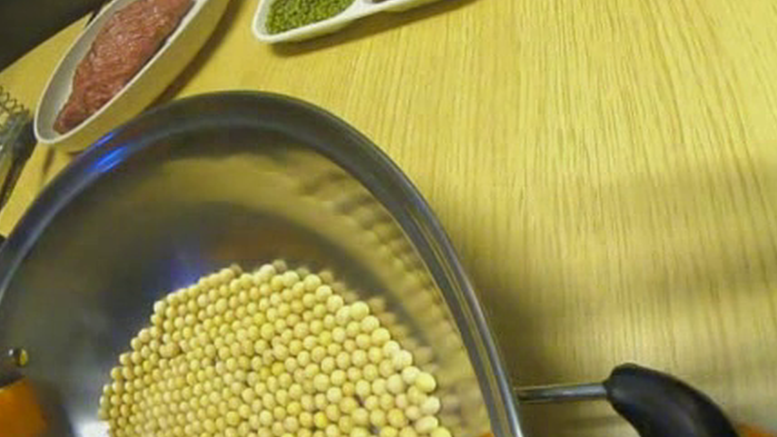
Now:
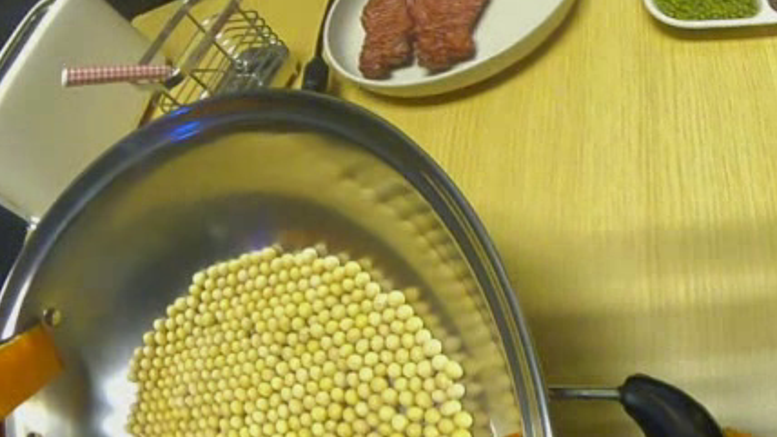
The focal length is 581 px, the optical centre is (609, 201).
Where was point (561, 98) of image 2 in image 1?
hidden
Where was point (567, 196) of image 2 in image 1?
hidden
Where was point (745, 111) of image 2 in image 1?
hidden
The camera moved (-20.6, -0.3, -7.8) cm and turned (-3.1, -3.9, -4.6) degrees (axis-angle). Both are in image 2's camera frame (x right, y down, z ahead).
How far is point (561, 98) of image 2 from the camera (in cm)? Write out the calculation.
Same point in image 1: hidden, so can't triangulate
Depth ≈ 36.3 cm
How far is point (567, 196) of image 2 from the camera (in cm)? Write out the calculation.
Same point in image 1: hidden, so can't triangulate
Depth ≈ 32.7 cm
